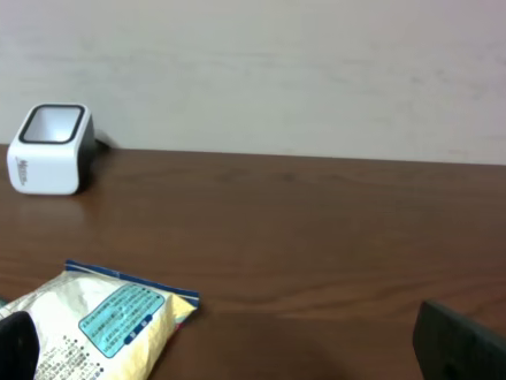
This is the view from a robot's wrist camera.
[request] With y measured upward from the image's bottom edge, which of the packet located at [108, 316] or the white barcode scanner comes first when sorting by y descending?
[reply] The white barcode scanner
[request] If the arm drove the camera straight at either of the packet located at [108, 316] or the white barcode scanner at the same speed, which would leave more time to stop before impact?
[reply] The white barcode scanner
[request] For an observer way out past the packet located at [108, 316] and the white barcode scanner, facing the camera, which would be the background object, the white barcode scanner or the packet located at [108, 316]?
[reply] The packet
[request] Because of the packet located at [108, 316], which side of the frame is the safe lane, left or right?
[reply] Right
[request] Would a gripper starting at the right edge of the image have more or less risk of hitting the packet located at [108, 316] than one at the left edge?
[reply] Less
